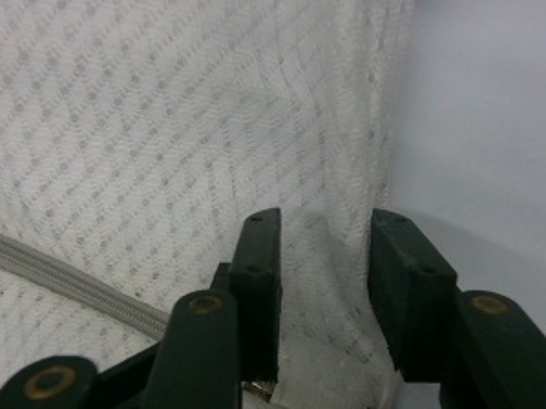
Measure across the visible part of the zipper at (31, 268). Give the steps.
Actual span ≈ 1.0 cm
Edge pixels: (27, 278), (39, 252)
Span in the image = √((39 − 27)² + (278 − 252)²) = 29 px
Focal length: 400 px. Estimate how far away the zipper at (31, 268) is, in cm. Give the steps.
Depth = focal length × actual span / span in the image = 400 × 1.0 / 29 = 13.8 cm
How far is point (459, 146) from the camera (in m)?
0.119
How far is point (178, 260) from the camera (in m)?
0.123
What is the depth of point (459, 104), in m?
0.120
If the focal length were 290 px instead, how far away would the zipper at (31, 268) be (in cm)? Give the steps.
Depth = focal length × actual span / span in the image = 290 × 1.0 / 29 = 10.0 cm
